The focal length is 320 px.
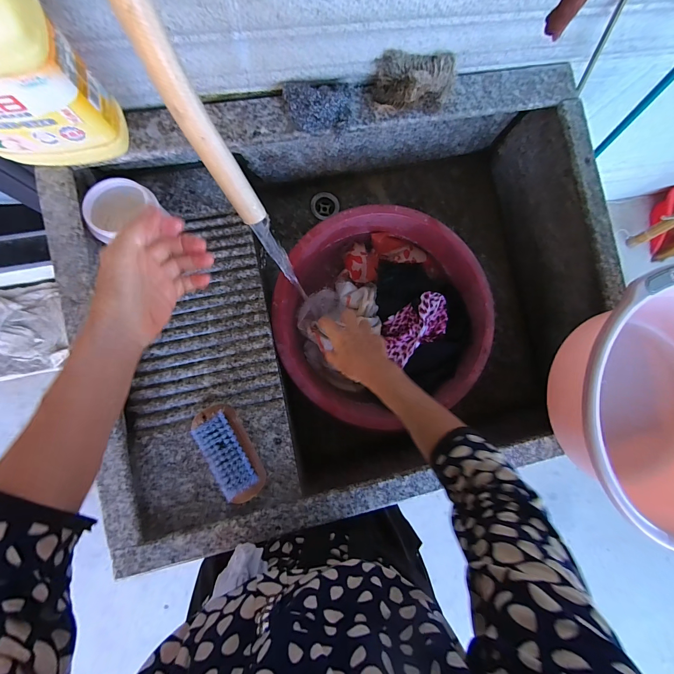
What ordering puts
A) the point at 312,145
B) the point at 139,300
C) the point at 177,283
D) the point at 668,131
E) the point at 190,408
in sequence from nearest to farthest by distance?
the point at 139,300 → the point at 177,283 → the point at 190,408 → the point at 312,145 → the point at 668,131

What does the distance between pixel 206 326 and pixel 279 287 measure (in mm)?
128

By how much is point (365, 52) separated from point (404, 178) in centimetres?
28.8

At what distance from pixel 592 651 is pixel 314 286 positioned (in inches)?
20.18

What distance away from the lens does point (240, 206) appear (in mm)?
289

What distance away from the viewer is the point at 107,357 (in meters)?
0.25

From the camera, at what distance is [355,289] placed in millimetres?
586

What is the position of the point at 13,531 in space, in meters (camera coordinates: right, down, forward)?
(-0.209, 0.125, 0.204)

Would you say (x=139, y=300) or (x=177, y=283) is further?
(x=177, y=283)

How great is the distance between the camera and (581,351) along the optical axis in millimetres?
376

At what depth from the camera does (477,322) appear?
22.22 inches

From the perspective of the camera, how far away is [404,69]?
16.57 inches

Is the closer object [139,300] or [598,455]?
[139,300]

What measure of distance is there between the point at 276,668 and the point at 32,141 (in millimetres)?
539

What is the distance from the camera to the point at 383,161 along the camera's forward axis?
0.65 m

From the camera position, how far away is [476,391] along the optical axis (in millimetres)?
661

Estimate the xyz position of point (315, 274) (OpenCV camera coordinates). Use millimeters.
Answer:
(-38, -113, 569)

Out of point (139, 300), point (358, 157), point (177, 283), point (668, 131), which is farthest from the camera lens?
point (668, 131)

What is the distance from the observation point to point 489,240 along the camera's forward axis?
0.70 metres

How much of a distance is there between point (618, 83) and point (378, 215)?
0.50m

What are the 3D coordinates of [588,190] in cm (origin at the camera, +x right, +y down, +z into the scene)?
(38.5, -22.5, 48.6)

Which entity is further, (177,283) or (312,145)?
(312,145)

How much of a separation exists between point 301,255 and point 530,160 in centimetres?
46.0
